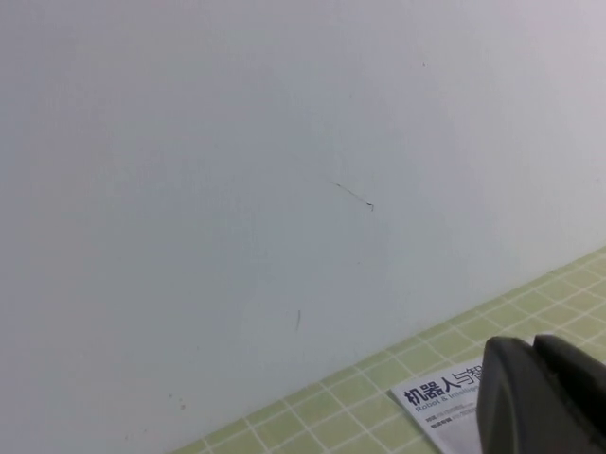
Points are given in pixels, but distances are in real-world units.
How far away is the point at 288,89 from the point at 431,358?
0.362 m

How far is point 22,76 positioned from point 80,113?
0.169ft

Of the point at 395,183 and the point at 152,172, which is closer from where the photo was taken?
the point at 152,172

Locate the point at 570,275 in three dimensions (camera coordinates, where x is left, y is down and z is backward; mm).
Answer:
(-381, 67, -819)

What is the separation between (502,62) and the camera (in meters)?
0.691

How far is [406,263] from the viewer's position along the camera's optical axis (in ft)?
2.307

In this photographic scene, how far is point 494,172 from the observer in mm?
733

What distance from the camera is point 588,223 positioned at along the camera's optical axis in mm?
852

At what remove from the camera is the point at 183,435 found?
0.604 metres

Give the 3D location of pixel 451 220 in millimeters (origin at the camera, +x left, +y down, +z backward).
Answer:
(-186, -11, -720)

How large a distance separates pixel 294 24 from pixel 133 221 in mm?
247

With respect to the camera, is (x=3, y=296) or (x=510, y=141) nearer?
(x=3, y=296)

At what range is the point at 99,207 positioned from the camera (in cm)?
51.5

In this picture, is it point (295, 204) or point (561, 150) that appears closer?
point (295, 204)

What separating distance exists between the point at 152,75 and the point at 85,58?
56mm

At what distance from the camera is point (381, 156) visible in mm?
643

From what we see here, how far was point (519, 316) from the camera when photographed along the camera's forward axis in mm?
746

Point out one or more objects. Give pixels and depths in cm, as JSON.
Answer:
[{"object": "book", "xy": [440, 402], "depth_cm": 61.4}]
